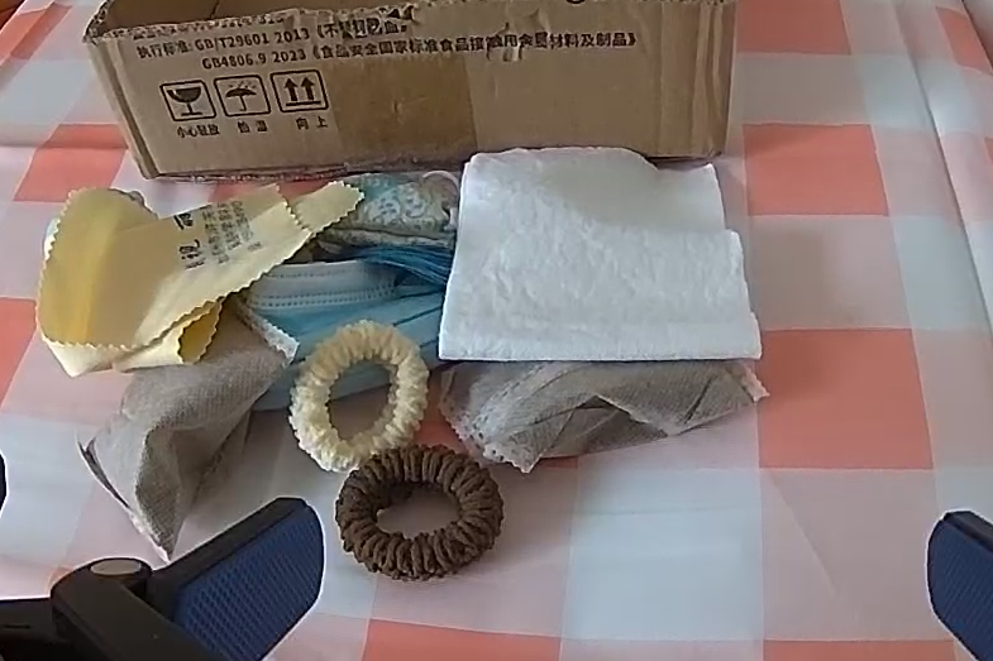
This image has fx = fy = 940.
sensor-to-brown scrunchie at pixel 382,480 distance - 0.266 meters.
sensor-to-yellow cloth at pixel 129,292 distance - 0.285 meters.
sensor-to-white cloth at pixel 586,253 distance - 0.309 meters.
sensor-to-cardboard box at pixel 270,53 distance - 0.325 meters.
sensor-to-cream scrunchie at pixel 361,344 distance - 0.278 meters.
real distance the cardboard box at pixel 270,53 to the cream scrunchie at pixel 361,344 - 0.126 meters.
the cream scrunchie at pixel 361,344_width - 0.045 meters.
